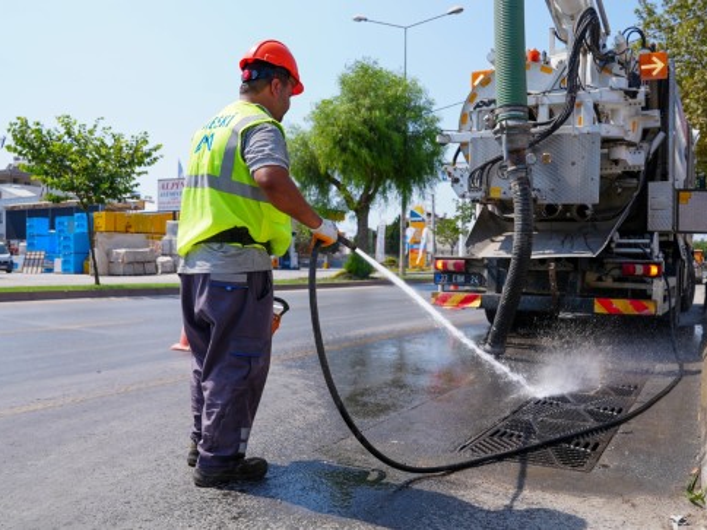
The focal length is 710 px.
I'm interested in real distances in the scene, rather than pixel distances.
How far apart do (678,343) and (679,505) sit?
5904 mm

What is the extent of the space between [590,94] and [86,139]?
1500cm

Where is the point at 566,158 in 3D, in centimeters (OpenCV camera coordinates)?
(224, -112, 746)

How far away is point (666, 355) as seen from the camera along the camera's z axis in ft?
24.5

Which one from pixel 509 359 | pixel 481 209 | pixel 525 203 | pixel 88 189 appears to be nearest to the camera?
pixel 525 203

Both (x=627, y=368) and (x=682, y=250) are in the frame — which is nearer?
(x=627, y=368)

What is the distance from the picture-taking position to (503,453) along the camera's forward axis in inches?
149

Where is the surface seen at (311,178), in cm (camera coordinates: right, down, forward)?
(-166, -344, 2848)

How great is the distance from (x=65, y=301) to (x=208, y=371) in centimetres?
1335

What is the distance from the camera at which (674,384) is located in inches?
224

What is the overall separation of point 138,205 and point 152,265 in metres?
23.7

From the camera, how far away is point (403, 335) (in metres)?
9.29

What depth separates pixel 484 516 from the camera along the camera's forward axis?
296cm

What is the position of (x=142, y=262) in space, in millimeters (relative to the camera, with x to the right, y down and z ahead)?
(-8762, -122, 29794)

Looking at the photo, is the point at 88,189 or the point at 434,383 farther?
the point at 88,189

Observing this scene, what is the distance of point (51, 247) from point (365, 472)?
3288 centimetres

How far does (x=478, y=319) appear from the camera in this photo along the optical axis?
11821mm

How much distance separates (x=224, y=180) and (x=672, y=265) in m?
6.89

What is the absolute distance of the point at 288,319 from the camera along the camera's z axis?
1111cm

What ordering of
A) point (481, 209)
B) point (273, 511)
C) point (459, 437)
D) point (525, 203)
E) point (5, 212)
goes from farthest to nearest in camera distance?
point (5, 212)
point (481, 209)
point (525, 203)
point (459, 437)
point (273, 511)

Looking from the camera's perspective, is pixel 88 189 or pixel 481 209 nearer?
pixel 481 209

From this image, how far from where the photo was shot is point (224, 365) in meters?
3.18

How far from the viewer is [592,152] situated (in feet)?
24.0
